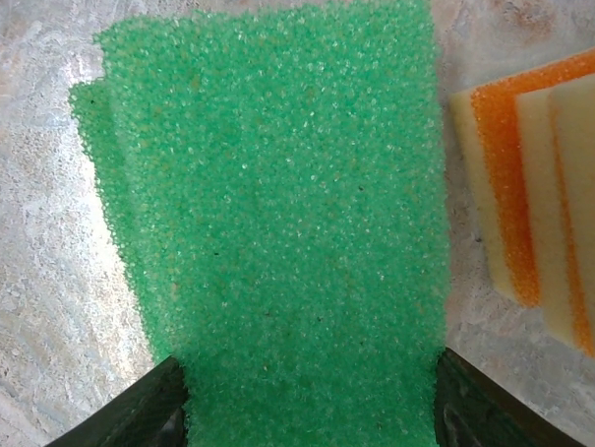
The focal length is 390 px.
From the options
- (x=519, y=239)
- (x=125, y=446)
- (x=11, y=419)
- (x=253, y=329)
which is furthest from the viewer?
(x=11, y=419)

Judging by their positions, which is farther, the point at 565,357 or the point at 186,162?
the point at 565,357

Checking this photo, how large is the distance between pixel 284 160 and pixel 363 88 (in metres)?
0.02

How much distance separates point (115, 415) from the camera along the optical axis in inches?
2.49

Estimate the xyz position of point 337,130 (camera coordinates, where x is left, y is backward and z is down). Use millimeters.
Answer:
(-8, -79, -19)

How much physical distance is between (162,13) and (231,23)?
5.5cm

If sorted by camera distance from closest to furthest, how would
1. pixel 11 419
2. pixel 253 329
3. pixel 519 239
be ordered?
pixel 253 329, pixel 519 239, pixel 11 419

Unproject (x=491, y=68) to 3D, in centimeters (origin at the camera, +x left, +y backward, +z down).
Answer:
(-6.2, -12.1, -5.0)

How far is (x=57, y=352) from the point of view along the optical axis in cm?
13.2

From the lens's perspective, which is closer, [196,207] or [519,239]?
[196,207]

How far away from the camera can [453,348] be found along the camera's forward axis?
137mm

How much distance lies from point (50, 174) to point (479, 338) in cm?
15.6

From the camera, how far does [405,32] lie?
77mm

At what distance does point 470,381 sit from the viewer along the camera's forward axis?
7.2 centimetres

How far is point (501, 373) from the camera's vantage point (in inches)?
5.51

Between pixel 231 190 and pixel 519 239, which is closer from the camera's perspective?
pixel 231 190

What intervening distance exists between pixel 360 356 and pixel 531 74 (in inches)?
3.53

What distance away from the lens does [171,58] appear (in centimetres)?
7.4

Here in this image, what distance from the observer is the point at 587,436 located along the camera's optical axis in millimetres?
146

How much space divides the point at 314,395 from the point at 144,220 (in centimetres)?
5.4

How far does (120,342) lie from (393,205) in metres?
0.11

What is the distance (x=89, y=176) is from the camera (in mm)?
123

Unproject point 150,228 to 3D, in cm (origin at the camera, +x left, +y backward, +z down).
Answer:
(3.0, -8.0, 0.1)
